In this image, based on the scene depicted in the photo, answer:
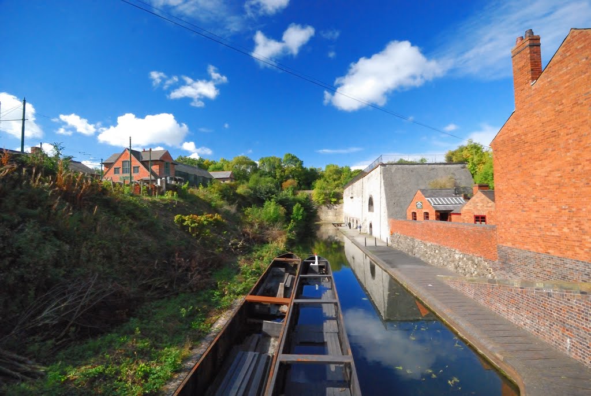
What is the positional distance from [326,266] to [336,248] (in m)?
11.1

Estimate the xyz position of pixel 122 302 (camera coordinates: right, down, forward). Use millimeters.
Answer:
(-4418, 2661, 6660)

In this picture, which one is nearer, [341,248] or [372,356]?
[372,356]

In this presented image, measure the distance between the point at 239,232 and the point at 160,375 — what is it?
14344 millimetres

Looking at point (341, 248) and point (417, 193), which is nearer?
point (417, 193)

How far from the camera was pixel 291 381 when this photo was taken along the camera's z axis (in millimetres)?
5262

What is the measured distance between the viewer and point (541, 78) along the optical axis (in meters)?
7.10

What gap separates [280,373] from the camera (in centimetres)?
440

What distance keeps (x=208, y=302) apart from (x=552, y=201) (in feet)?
33.2

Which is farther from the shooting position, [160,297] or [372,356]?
[160,297]

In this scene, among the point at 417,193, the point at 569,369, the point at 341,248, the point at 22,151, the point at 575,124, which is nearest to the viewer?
the point at 569,369

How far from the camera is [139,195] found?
53.3 ft

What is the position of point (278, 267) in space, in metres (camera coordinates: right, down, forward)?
(-0.80, 3.30, 12.34)

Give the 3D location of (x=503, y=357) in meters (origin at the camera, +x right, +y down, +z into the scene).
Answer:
(4.30, 3.29, 5.41)

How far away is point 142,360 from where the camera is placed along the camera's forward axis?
509 centimetres

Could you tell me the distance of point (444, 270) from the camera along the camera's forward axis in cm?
1225

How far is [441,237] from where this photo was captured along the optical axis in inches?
510

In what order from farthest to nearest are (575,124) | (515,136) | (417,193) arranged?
(417,193)
(515,136)
(575,124)

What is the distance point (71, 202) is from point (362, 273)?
13.7m

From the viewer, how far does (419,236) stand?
1555 cm

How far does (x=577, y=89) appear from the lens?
609 cm

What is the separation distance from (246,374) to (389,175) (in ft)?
67.2

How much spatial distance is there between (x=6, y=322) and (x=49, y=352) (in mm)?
1073
